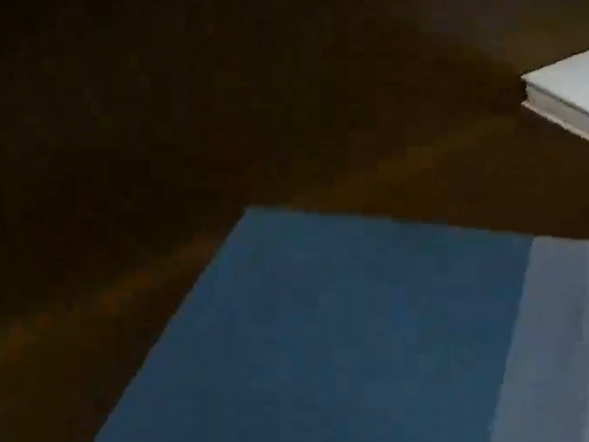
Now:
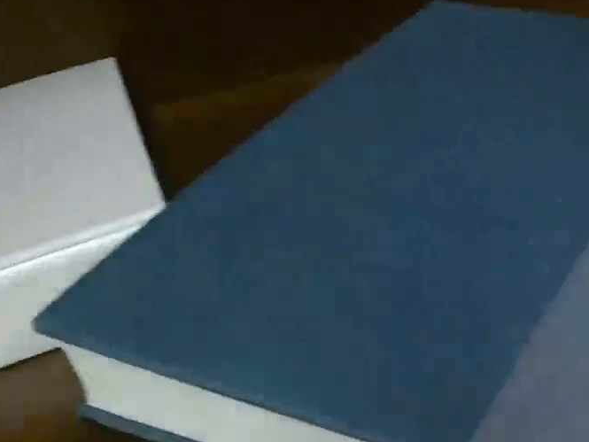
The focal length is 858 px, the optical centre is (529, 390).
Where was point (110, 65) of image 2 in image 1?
out of view
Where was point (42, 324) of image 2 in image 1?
out of view
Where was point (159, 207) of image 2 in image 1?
out of view
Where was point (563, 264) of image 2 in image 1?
out of view
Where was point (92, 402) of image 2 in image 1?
out of view
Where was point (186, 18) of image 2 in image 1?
out of view
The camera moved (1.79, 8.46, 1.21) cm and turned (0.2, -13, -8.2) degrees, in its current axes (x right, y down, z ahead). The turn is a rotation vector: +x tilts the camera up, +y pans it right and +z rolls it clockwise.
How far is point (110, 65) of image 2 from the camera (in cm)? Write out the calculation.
Match in image 1: out of view, so can't triangulate
Depth ~ 35.6 cm
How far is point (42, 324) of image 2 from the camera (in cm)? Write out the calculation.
Match in image 1: out of view, so can't triangulate
Depth ~ 22.1 cm
